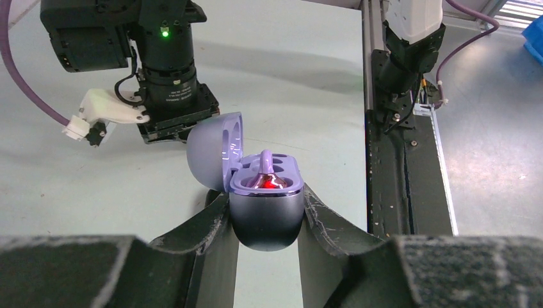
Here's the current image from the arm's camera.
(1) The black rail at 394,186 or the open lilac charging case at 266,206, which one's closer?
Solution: open lilac charging case
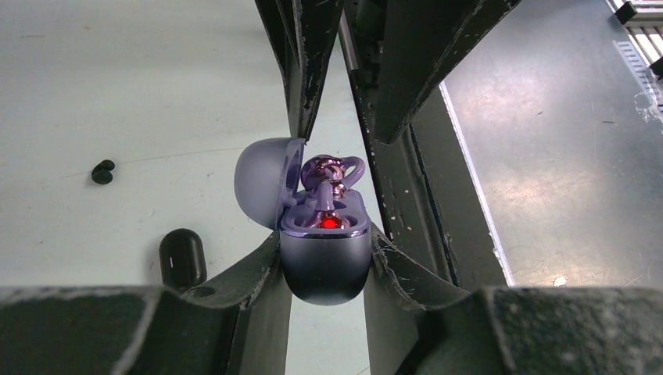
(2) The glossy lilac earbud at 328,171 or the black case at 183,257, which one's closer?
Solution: glossy lilac earbud
